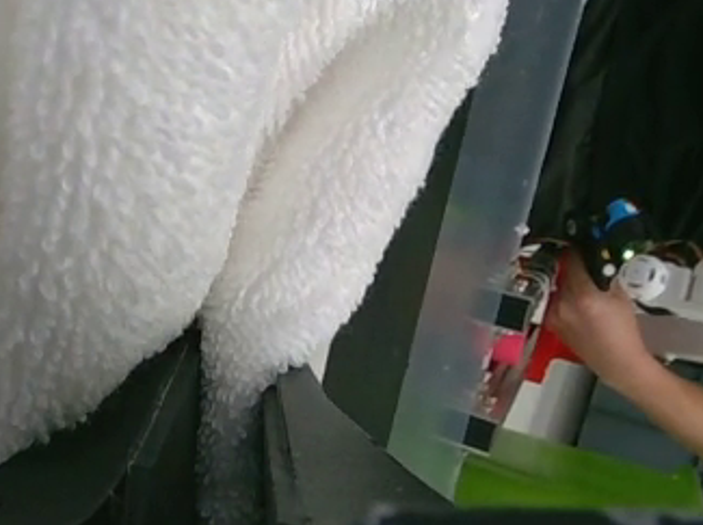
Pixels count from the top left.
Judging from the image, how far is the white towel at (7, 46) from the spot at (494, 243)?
557 millimeters

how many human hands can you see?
there's one hand in view.

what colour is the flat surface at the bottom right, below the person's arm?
bright green

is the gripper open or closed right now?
it's closed on the fluffy fabric between its jaws.

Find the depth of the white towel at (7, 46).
94 millimeters

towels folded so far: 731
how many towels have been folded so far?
731 towels have been folded so far.

